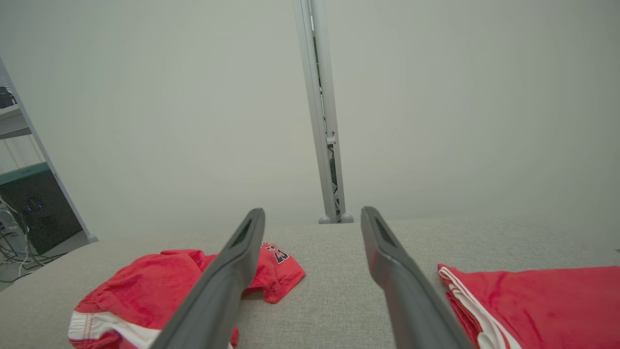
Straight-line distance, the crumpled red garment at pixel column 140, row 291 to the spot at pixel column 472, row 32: 77.3 centimetres.
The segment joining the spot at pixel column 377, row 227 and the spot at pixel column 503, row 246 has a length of 36.2 centimetres.
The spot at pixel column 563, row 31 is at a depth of 51.7 centimetres.
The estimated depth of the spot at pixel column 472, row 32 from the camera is 55.6 centimetres.
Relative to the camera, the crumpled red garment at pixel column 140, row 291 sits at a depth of 21.3 centimetres.
